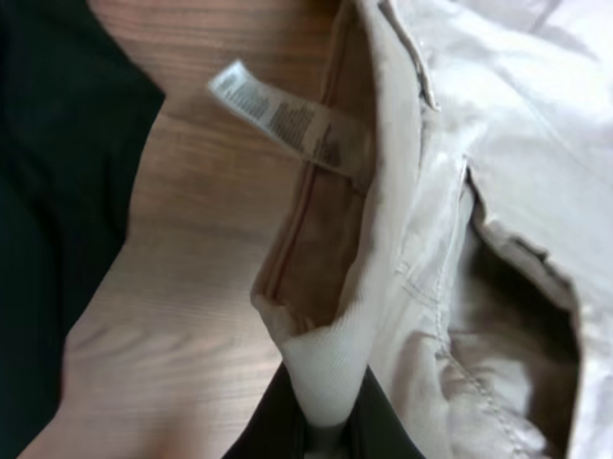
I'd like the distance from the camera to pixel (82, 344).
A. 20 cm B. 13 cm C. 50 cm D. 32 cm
D
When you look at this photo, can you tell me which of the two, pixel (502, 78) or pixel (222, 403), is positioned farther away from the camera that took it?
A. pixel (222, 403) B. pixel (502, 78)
A
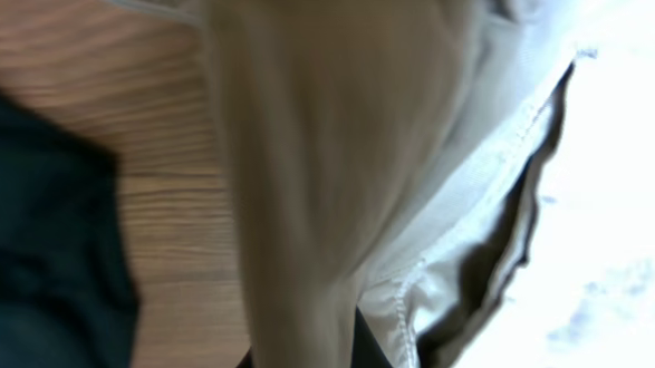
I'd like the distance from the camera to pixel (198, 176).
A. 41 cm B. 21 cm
B
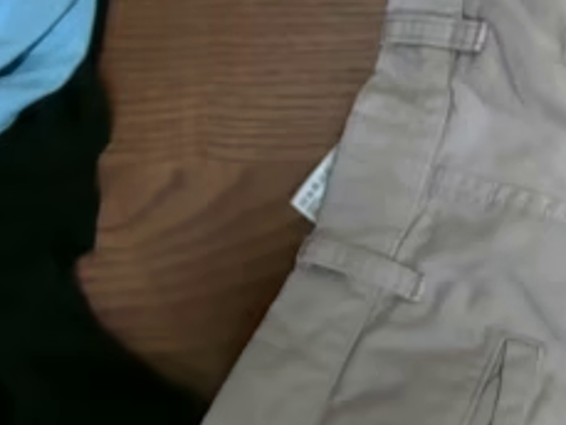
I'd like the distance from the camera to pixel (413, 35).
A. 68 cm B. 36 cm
B
